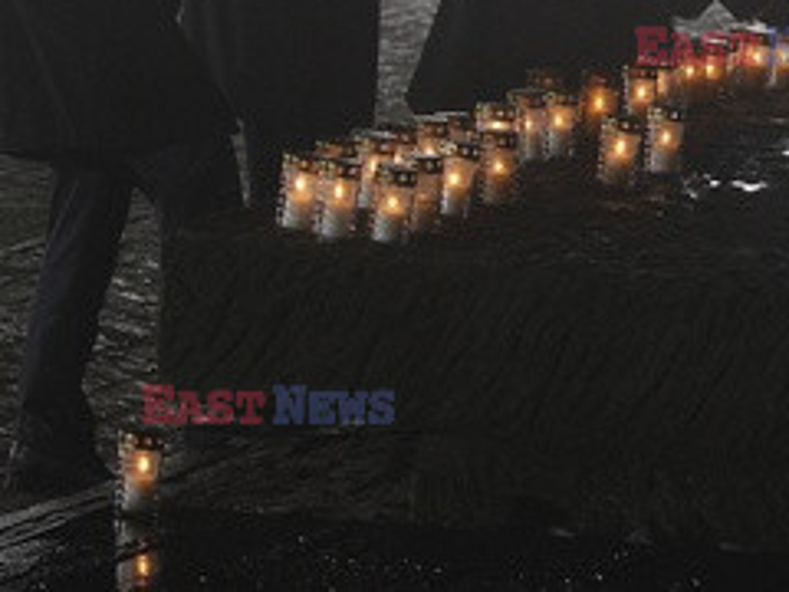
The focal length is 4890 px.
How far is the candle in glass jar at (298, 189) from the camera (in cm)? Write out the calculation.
Edge pixels: (303, 156), (295, 230)
Physical size ≈ 12.5 cm
Apparent size = √((303 − 295)² + (230 − 156)²) = 74 px
Distance = focal length × physical size / apparent size = 4890 × 12.5 / 74 = 826.0 cm
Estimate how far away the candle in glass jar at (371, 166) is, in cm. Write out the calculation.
Edge pixels: (367, 129), (371, 209)
Physical size ≈ 13.7 cm
Apparent size = √((371 − 367)² + (209 − 129)²) = 80 px
Distance = focal length × physical size / apparent size = 4890 × 13.7 / 80 = 837.4 cm
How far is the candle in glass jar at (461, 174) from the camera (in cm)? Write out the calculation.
Edge pixels: (462, 141), (456, 217)
Physical size ≈ 13.1 cm
Apparent size = √((462 − 456)² + (217 − 141)²) = 76 px
Distance = focal length × physical size / apparent size = 4890 × 13.1 / 76 = 842.9 cm
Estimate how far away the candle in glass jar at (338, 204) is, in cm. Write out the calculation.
Edge pixels: (341, 159), (337, 239)
Physical size ≈ 13.3 cm
Apparent size = √((341 − 337)² + (239 − 159)²) = 80 px
Distance = focal length × physical size / apparent size = 4890 × 13.3 / 80 = 813.0 cm
